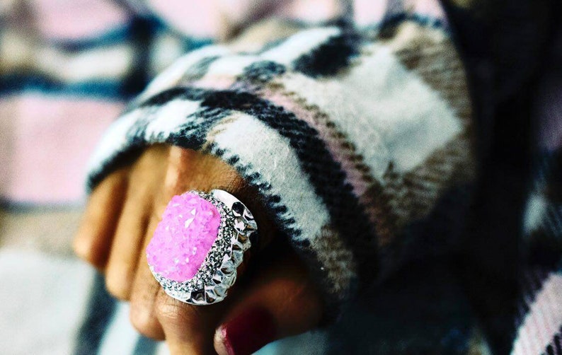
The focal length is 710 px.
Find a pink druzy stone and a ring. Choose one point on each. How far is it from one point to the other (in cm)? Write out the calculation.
Pink druzy stone: at (183, 237), depth ~ 16.9 cm
Ring: at (200, 245), depth ~ 16.9 cm
Difference across the image ~ 0.5 cm
Depth difference = 16.9 - 16.9 = 0.0 cm
Distance = sqrt(difference across the image**2 + depth difference**2) = sqrt(0.5**2 + 0.0**2) = 0.5 cm
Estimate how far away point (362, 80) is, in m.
0.205
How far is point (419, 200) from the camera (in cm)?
20.1
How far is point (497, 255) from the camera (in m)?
0.221
